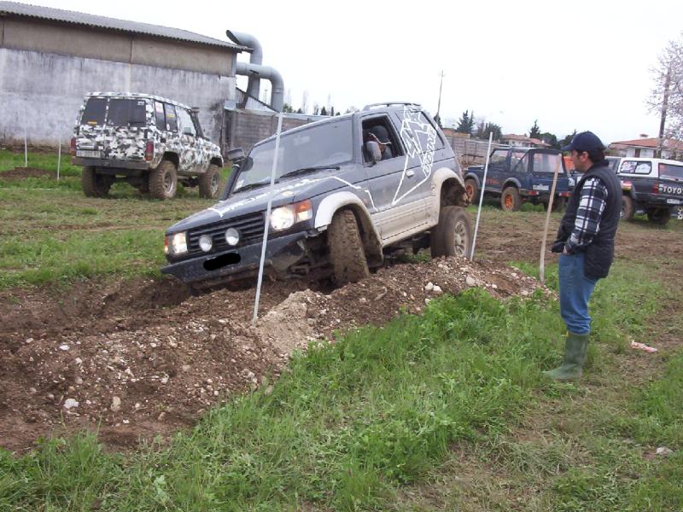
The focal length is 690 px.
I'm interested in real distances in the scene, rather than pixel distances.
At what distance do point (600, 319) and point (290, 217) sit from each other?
9.94ft

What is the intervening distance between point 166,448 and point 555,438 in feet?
7.42

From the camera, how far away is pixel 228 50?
2916 centimetres

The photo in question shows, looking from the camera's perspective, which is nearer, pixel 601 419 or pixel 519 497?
pixel 519 497

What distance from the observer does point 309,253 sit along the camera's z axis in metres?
6.45

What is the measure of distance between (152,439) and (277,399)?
895 mm

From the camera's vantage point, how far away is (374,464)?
143 inches

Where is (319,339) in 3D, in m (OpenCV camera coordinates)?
(-0.17, 0.63, 5.25)

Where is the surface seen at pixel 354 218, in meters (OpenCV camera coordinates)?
(0.13, -0.36, 6.59)

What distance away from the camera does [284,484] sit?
3461 millimetres

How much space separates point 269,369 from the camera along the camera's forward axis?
4.65 metres

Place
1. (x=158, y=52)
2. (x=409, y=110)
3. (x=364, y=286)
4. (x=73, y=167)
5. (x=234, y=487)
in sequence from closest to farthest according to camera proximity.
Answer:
(x=234, y=487)
(x=364, y=286)
(x=409, y=110)
(x=73, y=167)
(x=158, y=52)

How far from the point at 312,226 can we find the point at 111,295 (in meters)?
2.38

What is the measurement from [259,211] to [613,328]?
3383mm

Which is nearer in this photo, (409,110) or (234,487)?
(234,487)

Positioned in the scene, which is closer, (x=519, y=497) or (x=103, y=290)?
(x=519, y=497)

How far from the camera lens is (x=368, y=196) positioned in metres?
6.99

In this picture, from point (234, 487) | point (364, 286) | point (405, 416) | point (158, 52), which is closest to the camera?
point (234, 487)

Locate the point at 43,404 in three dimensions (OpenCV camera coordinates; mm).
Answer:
(-1658, 825, 3842)

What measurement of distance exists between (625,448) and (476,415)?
2.83 ft

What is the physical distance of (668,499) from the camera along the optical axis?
3445mm

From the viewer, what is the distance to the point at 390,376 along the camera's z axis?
4.78 meters

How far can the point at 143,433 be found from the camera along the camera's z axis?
372cm
